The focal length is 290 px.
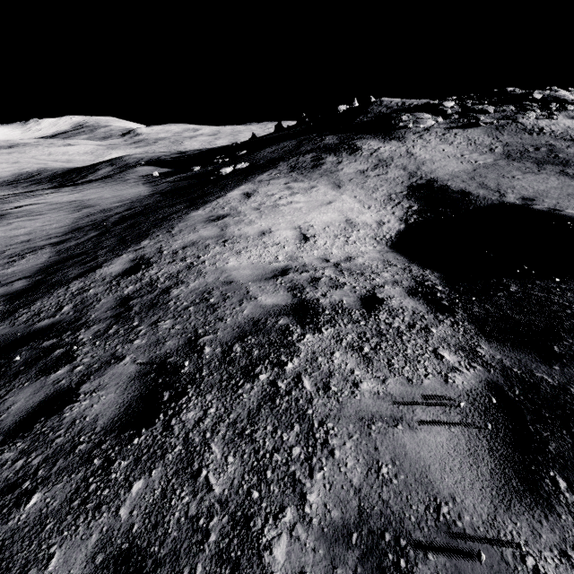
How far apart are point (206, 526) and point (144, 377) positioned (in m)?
1.74

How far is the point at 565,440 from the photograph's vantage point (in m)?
2.13

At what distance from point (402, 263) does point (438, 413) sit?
4.72 meters

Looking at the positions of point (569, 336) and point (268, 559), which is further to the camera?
point (569, 336)

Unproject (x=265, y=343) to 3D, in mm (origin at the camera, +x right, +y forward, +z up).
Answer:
(-248, 3377, -660)

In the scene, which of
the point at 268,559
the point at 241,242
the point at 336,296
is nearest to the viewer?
the point at 268,559

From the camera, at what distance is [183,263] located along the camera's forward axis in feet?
20.2

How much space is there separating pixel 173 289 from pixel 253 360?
274 cm

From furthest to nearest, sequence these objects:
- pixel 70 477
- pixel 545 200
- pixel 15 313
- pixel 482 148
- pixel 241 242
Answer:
pixel 482 148 > pixel 545 200 > pixel 241 242 > pixel 15 313 > pixel 70 477

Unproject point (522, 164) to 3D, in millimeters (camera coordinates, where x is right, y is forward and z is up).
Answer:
(11164, 13609, 5805)

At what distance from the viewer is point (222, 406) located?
259 cm

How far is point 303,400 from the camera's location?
2.55 meters

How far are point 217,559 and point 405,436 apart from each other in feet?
4.73

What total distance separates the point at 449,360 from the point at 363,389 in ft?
3.81

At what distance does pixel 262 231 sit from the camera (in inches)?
304

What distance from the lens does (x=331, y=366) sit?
114 inches

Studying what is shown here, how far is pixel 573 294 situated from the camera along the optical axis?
4211mm

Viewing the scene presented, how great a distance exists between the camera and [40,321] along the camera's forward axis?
181 inches

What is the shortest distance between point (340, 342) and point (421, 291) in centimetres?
242

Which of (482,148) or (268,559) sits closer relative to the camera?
(268,559)

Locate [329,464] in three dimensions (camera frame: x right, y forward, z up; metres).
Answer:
(0.30, 2.01, -1.24)

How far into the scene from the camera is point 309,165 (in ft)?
50.9
